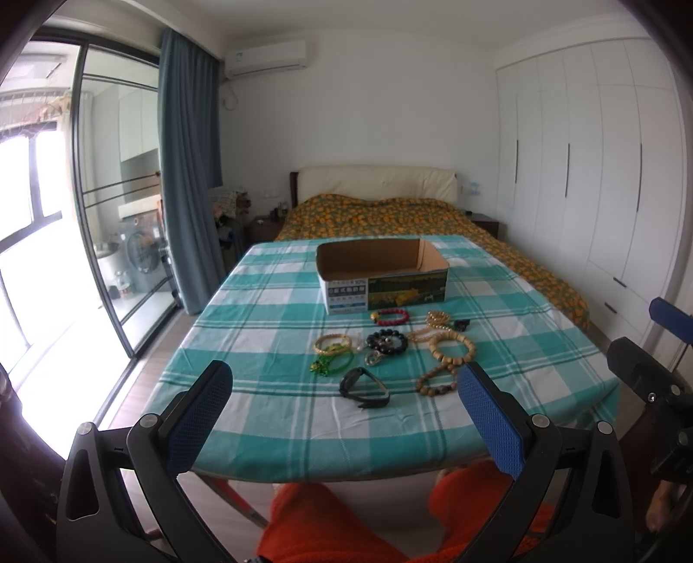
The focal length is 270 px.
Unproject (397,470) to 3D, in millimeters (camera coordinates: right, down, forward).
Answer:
(67, 227, 272)

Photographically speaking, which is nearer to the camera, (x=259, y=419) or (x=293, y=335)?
(x=259, y=419)

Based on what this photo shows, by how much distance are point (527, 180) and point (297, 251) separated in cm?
259.5

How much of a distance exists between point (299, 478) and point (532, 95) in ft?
10.515

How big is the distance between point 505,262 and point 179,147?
2.396 m

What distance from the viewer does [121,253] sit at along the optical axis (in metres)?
2.081

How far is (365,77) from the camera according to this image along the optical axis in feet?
7.045

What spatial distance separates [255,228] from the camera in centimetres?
264.7

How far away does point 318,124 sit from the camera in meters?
2.385

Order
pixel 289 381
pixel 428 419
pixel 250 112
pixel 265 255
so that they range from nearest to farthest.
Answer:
pixel 428 419 < pixel 289 381 < pixel 265 255 < pixel 250 112

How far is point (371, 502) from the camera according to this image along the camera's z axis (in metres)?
0.746

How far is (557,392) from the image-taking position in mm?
316

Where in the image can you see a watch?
(363,386)

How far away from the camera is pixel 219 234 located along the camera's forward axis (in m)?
2.244

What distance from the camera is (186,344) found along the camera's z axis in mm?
477

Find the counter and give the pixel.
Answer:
(268, 415)

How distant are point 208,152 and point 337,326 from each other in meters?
2.634

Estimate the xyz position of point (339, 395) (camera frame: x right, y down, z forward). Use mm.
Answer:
(-6, 161, 376)

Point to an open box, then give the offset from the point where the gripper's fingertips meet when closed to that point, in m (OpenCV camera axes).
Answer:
[383,278], offset (0.080, -0.053, 0.414)

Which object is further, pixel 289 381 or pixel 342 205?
pixel 342 205
